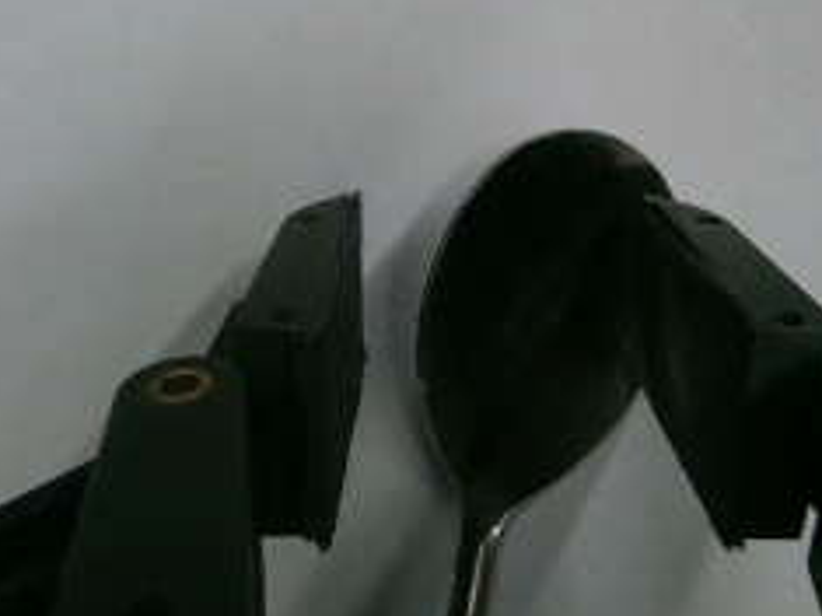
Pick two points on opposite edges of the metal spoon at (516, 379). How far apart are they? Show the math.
True span: about 2.7 cm
Edge pixels: (420, 364), (630, 398)
Span in pixels = sqrt((630 - 420)^2 + (398 - 364)^2) = 213 px
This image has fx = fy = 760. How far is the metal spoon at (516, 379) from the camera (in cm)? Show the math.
Distance from the camera = focal length * true span / span in pixels = 760 * 2.7 / 213 = 9.6 cm
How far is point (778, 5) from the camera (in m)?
0.147
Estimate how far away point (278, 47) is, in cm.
13.3
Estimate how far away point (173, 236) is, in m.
0.118
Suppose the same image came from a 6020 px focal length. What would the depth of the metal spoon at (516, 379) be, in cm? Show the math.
Distance from the camera = focal length * true span / span in pixels = 6020 * 2.7 / 213 = 76.3 cm
